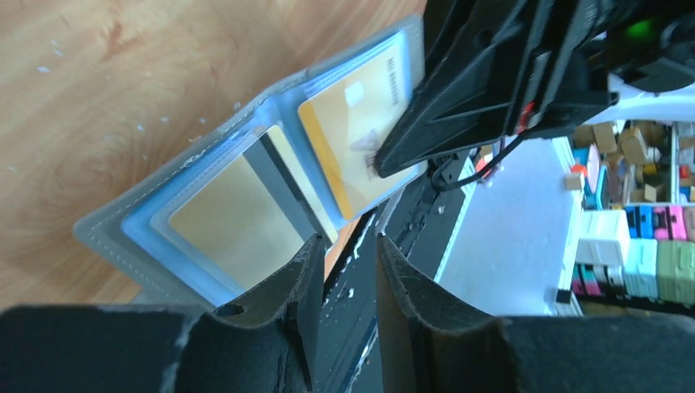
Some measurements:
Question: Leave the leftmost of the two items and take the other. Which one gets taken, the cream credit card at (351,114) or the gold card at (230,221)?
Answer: The cream credit card

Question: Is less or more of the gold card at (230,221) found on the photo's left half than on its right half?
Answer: More

